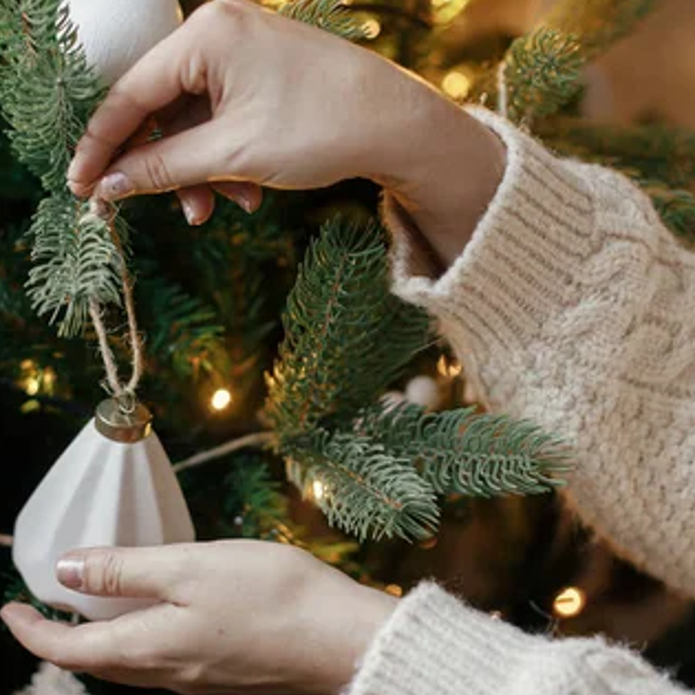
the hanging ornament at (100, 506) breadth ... 6.5 cm
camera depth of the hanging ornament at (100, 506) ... 54.4 cm
